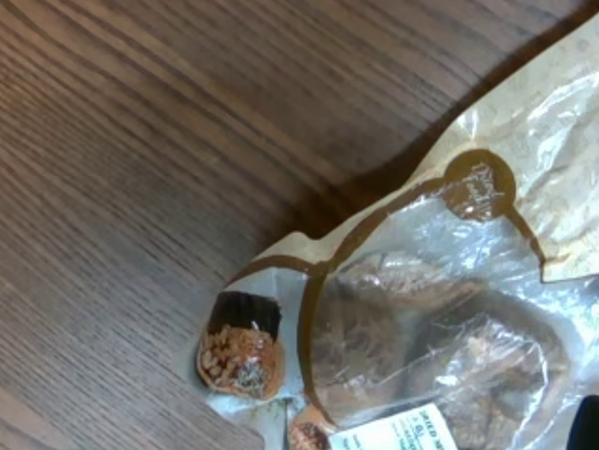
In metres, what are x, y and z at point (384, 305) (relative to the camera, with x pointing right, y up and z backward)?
(0.027, -0.026, -0.205)

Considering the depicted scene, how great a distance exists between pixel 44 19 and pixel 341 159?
121 millimetres

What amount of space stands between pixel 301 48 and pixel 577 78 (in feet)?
0.28

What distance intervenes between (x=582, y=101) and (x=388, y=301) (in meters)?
0.08

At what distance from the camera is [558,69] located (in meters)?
0.19

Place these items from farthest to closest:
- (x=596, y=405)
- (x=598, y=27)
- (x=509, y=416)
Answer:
(x=509, y=416) → (x=598, y=27) → (x=596, y=405)

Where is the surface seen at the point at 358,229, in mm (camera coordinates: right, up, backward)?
(18, -1, -203)

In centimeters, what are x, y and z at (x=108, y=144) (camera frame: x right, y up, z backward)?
(-7.3, 3.1, -22.6)

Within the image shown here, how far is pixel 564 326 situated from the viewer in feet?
0.67

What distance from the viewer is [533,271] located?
0.20 metres

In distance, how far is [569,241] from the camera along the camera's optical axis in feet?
0.64

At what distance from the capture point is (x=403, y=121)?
8.46 inches

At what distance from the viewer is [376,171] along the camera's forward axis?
8.64 inches

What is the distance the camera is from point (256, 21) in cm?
21.2

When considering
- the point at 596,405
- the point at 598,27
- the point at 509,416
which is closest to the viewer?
the point at 596,405

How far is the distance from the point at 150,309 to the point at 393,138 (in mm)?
114

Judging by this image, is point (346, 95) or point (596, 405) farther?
point (346, 95)

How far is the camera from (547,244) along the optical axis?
0.646 feet

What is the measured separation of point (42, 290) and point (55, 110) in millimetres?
74

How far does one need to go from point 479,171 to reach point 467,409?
78mm

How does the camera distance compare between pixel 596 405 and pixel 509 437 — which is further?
pixel 509 437

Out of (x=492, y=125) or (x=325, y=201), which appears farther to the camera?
(x=325, y=201)

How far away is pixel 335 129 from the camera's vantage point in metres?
0.22
